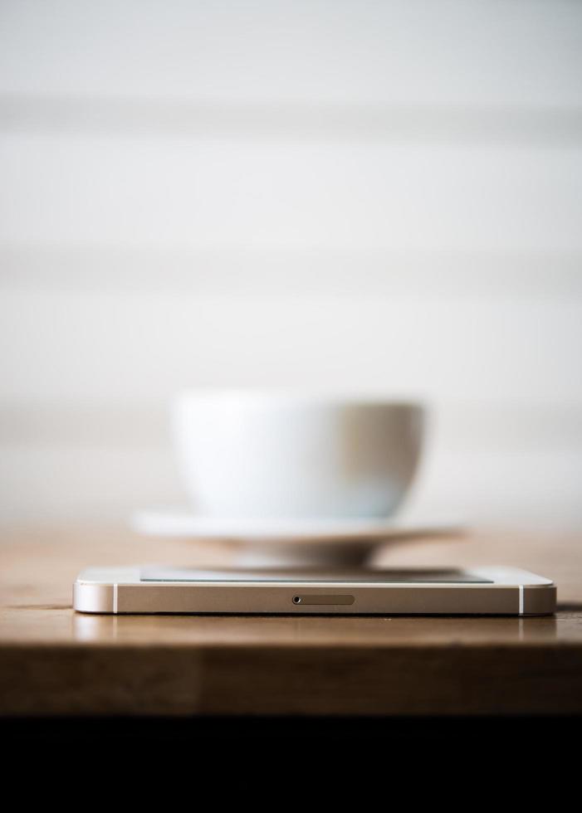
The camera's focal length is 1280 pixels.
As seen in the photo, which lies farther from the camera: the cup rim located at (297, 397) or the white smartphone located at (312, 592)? the cup rim
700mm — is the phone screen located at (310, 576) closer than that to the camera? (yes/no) yes
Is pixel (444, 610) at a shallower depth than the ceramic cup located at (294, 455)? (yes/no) yes
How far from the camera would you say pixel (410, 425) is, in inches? about 18.6in
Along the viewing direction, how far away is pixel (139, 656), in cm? about 31.7cm
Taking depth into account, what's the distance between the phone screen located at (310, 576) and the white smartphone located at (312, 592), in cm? about 2.4cm
